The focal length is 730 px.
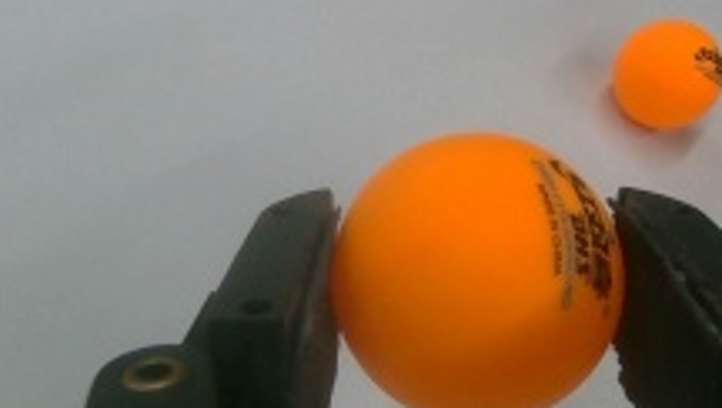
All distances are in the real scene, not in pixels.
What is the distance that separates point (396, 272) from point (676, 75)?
208 millimetres

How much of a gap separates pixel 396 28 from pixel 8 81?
135 mm

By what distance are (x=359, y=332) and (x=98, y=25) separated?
0.654ft

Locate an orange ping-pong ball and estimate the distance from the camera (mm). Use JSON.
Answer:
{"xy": [476, 275], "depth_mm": 73}

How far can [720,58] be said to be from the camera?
0.827 feet

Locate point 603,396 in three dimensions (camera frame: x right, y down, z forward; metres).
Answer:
(0.072, 0.057, 0.210)

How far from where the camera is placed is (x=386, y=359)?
8.3 cm

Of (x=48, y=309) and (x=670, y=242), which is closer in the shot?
(x=670, y=242)

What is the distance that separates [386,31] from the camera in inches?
10.87

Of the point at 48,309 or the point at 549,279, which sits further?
the point at 48,309

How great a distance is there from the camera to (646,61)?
9.97 inches

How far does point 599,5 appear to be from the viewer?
315mm

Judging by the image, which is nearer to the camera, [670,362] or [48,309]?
[670,362]

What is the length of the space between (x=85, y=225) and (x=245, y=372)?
0.15m

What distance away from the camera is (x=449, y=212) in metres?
0.08

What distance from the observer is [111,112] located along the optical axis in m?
0.23

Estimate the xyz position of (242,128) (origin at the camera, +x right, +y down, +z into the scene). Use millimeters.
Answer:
(-38, -24, 237)

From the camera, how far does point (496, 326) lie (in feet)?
0.24
